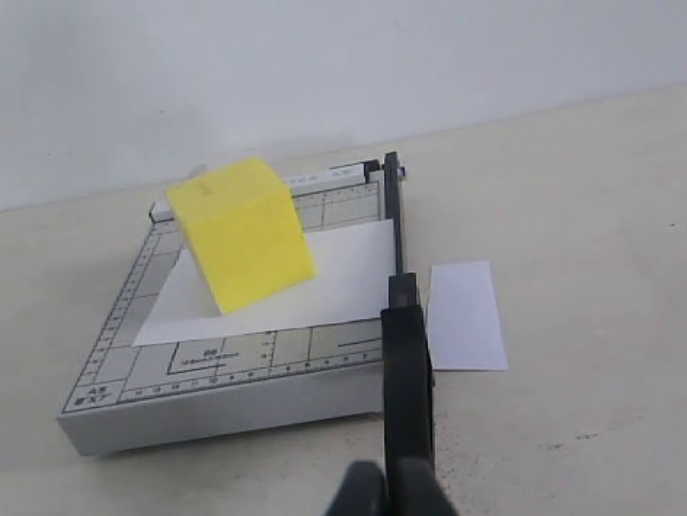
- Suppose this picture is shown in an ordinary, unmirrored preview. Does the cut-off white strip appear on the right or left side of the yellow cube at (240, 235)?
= right
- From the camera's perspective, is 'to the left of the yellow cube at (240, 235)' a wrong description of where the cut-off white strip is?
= yes
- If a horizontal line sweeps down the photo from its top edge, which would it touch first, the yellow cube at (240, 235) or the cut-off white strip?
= the yellow cube
